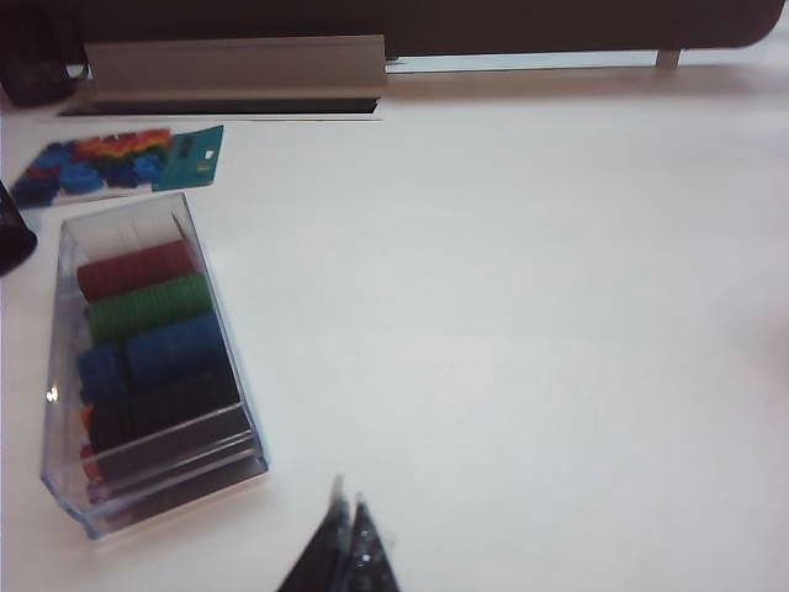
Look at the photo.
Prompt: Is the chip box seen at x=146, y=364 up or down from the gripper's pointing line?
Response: down

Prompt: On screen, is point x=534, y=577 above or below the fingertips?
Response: below

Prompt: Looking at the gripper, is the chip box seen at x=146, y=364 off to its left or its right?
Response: left

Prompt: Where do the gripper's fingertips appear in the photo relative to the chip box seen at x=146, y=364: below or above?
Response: below

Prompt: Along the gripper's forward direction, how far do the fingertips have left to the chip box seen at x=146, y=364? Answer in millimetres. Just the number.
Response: 131

